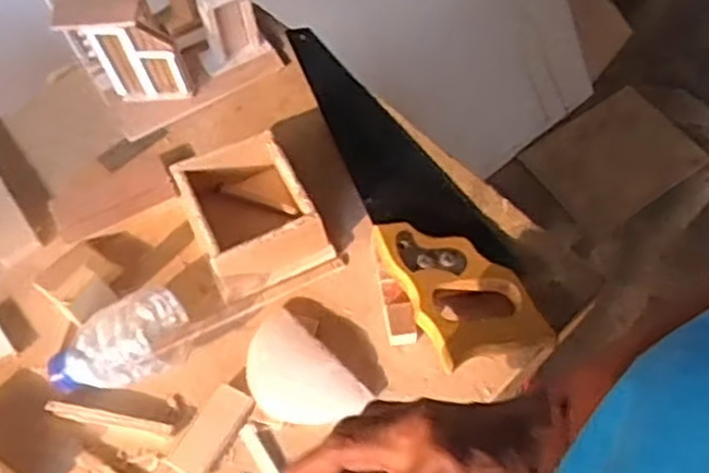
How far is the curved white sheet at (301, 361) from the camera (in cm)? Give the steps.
Edges: (263, 319), (358, 414)
Real span ≈ 10.4 cm
Span in the image = √((358 - 263)² + (414 - 319)²) = 134 px
Focal length ≈ 740 px
Depth = focal length × real span / span in the image = 740 × 10.4 / 134 = 57.4 cm
